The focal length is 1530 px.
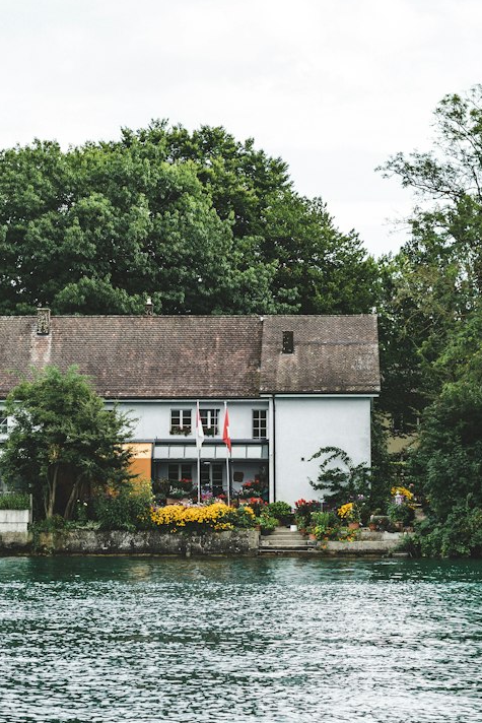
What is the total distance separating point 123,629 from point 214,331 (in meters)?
35.4

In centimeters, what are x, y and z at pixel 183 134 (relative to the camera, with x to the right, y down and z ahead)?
(-294, -1152, 7768)

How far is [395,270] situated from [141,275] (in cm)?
1195

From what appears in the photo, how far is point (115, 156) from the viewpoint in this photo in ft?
228

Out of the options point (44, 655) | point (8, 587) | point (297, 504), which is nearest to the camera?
point (44, 655)

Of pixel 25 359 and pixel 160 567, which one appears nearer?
pixel 160 567

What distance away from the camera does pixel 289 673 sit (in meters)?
23.9

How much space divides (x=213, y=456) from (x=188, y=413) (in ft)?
7.49

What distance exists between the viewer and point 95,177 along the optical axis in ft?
219

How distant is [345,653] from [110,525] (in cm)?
2818

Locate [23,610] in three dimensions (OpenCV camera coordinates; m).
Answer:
(-4.80, 5.51, 33.75)

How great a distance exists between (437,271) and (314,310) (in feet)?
48.0

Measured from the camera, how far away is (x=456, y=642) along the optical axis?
28.1 metres

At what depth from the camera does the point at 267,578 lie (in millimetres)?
43165

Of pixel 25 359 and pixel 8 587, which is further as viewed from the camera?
pixel 25 359

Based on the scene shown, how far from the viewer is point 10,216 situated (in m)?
66.1

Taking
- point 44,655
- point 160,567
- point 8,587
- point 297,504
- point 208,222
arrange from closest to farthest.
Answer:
point 44,655 < point 8,587 < point 160,567 < point 297,504 < point 208,222

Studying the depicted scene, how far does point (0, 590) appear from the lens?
3908 cm

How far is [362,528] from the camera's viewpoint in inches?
2153

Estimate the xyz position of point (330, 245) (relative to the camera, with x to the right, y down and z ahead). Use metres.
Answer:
(4.35, -5.67, 74.94)

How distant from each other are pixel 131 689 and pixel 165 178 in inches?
1881

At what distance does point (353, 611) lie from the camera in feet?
111
